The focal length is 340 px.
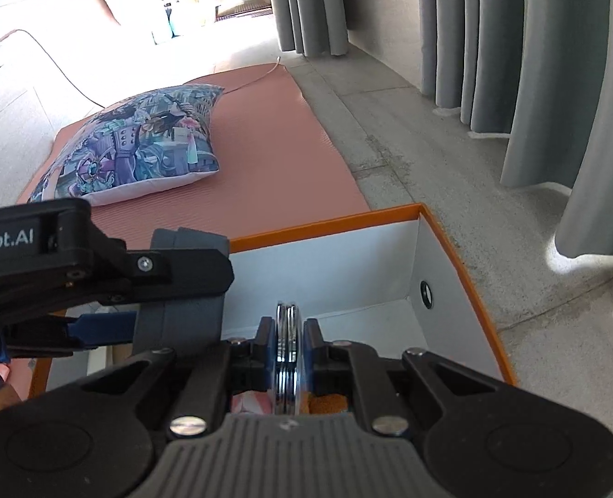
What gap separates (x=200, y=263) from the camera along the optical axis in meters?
0.123

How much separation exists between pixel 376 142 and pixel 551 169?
11.14 inches

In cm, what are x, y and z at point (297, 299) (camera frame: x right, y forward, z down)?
(-0.8, 28.8, 4.2)

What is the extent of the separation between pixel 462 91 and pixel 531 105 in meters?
0.212

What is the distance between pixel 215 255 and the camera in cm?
12.9

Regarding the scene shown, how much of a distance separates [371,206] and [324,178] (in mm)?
84

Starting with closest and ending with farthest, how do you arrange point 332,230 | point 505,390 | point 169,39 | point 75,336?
point 505,390, point 75,336, point 332,230, point 169,39

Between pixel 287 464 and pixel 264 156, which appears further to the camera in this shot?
pixel 264 156

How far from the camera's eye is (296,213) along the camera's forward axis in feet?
1.396

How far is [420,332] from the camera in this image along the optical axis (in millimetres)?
287

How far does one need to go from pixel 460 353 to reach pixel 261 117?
0.579 m

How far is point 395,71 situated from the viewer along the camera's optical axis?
779 mm

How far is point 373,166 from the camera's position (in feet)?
1.601

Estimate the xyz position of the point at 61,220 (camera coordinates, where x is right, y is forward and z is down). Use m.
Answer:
(-0.058, 0.066, -0.007)

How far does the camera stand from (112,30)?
1.254m

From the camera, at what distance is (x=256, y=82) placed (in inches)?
31.42

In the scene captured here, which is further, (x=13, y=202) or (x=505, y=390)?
(x=13, y=202)
